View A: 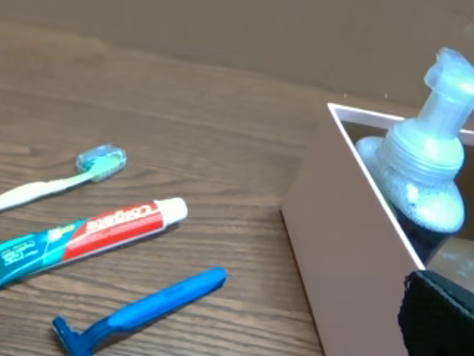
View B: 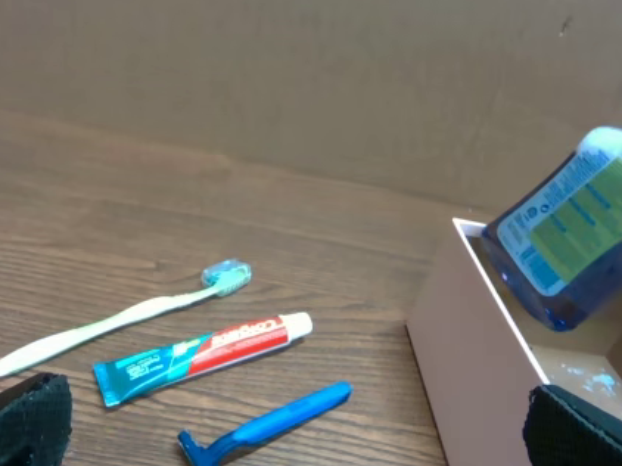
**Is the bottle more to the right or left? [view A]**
right

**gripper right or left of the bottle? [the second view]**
left

